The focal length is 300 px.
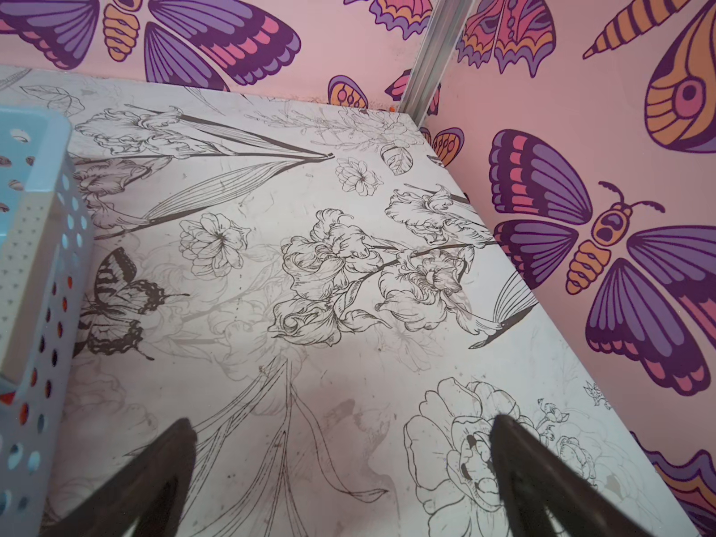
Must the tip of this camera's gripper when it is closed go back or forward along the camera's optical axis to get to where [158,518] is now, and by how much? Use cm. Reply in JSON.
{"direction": "back", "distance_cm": 1.7}

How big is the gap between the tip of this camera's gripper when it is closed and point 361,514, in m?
0.103

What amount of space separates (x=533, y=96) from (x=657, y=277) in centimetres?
20.7

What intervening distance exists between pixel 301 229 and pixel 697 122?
1.008 ft

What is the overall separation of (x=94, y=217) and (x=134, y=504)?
0.233 meters

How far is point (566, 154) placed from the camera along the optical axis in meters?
0.313

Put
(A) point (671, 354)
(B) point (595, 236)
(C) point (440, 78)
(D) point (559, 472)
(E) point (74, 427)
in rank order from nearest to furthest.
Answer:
(D) point (559, 472)
(E) point (74, 427)
(A) point (671, 354)
(B) point (595, 236)
(C) point (440, 78)

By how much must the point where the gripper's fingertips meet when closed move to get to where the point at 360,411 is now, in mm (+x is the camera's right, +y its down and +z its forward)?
(5, 37, 101)

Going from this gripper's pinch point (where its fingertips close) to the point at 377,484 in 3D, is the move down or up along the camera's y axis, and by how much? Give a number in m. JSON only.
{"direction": "down", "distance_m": 0.067}

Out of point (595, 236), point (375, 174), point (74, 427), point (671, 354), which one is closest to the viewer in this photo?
point (74, 427)

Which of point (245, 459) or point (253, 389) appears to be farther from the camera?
point (253, 389)

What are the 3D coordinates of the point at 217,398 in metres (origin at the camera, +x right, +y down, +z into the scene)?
(-0.084, 0.072, 0.176)

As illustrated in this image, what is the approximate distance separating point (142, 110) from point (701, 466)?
0.579 meters

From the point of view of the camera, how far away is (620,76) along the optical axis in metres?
0.268

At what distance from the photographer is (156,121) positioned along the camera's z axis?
0.307 meters

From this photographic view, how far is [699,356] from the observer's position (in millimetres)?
238

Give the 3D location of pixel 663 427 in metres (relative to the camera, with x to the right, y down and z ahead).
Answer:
(0.250, 0.122, 0.263)

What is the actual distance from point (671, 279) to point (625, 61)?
0.564ft

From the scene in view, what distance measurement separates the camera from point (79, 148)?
25.7 cm

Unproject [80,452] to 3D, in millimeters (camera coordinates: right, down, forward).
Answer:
(-138, 85, 144)

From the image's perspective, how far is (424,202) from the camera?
35.6cm

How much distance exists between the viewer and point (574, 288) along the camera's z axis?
31.7 cm

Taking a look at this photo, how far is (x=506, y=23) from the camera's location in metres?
0.364

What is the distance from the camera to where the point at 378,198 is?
336 millimetres

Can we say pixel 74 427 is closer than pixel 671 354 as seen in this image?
Yes

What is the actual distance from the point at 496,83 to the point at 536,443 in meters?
0.415

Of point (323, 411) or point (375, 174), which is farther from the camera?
point (375, 174)
